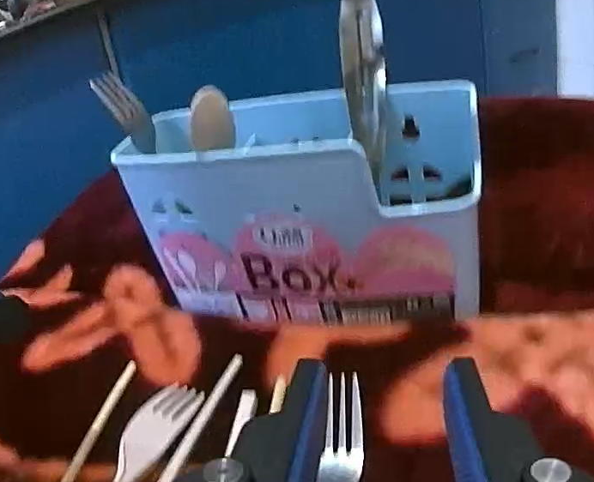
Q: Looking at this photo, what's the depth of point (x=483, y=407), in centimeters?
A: ~9.6 cm
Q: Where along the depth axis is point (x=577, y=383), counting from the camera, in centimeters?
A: ~20.6 cm
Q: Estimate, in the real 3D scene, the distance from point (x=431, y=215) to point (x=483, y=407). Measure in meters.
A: ~0.149 m
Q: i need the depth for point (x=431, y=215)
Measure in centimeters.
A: ~23.5 cm
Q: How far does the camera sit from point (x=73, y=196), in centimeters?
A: ~73.8 cm
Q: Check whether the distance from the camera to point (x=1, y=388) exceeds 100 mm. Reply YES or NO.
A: YES
